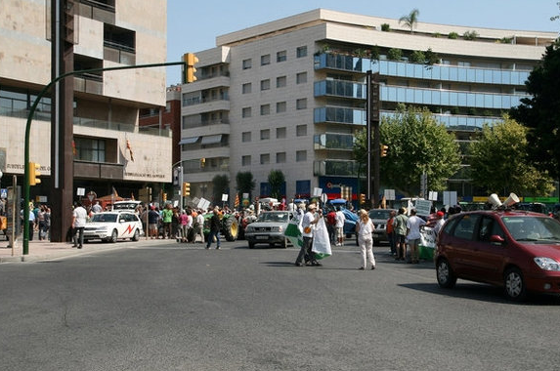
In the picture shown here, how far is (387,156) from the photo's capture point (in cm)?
6700

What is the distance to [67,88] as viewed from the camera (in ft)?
119

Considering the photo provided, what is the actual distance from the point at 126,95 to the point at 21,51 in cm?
988

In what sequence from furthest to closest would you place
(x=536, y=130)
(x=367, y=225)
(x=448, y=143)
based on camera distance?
(x=448, y=143) → (x=536, y=130) → (x=367, y=225)

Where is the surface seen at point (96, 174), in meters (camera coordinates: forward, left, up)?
(55.37, 14.03, 0.86)

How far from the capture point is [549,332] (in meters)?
9.32

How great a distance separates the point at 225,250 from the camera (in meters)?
29.2

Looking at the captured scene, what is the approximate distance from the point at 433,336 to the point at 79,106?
167 feet

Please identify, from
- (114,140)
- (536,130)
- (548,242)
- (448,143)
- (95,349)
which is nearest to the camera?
(95,349)

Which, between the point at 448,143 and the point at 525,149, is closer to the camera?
the point at 525,149

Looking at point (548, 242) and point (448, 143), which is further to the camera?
point (448, 143)

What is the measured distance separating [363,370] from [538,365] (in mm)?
1820

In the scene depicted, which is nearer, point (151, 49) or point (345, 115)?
point (151, 49)

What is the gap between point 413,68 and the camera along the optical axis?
76175 mm

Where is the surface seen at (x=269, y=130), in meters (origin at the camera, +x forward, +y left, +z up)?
(78.50, 1.17, 6.02)

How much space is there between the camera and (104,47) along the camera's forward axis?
5507cm

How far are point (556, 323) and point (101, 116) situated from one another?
5207 centimetres

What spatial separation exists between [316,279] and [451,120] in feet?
209

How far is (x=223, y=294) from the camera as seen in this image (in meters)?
13.3

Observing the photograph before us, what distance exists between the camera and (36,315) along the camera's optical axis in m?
10.8

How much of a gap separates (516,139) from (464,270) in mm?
52130

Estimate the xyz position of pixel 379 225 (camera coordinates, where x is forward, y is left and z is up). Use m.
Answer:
(33.10, -4.60, -1.82)

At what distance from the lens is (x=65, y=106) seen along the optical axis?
118ft
